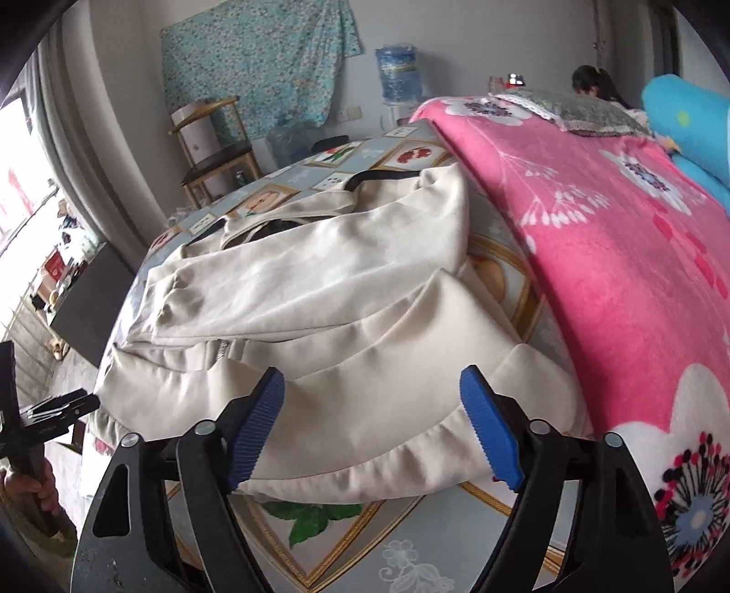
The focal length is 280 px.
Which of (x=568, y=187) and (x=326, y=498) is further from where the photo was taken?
(x=568, y=187)

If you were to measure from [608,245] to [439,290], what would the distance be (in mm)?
196

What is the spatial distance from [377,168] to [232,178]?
169.4cm

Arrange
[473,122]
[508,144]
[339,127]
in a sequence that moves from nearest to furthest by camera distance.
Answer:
[508,144], [473,122], [339,127]

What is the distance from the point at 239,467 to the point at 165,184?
6.412 ft

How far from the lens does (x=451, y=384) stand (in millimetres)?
181

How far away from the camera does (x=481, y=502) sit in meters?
0.134

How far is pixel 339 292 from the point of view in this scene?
0.234m

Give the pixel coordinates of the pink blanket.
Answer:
(615, 255)

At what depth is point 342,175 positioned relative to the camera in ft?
1.551

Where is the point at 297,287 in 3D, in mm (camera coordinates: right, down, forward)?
(-75, -14, 274)

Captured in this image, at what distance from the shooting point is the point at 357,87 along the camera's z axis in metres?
1.489

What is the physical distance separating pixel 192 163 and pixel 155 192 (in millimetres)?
294

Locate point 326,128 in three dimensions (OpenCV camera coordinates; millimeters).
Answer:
(-317, -1187, 1664)

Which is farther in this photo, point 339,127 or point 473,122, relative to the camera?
point 339,127

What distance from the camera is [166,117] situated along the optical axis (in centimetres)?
123.0

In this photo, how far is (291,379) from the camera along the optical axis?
8.48 inches

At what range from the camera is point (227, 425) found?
0.071 metres
